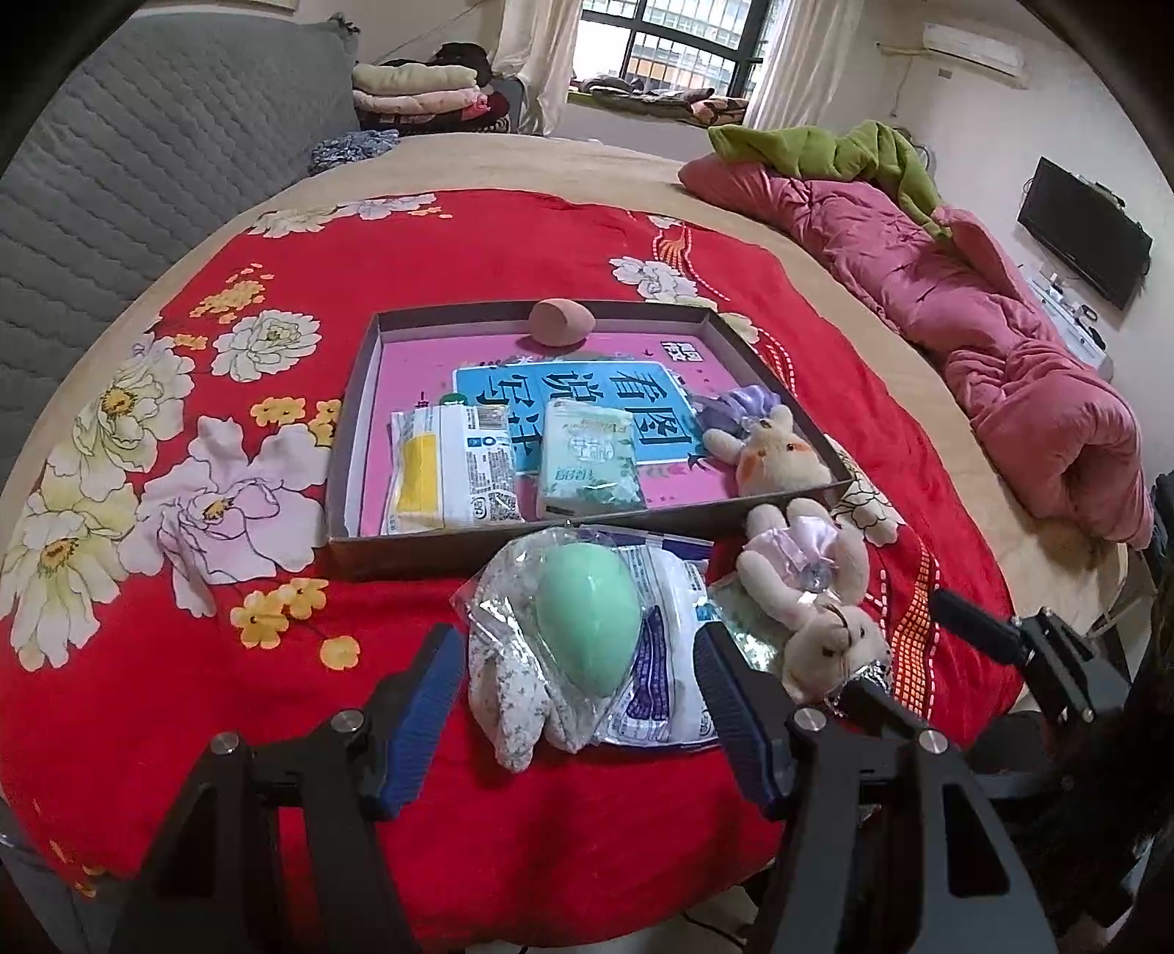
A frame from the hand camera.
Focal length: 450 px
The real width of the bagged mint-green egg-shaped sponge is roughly 3.8 cm.
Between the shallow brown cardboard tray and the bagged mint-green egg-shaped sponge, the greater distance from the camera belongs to the shallow brown cardboard tray.
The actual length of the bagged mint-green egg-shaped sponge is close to 5.9 cm.
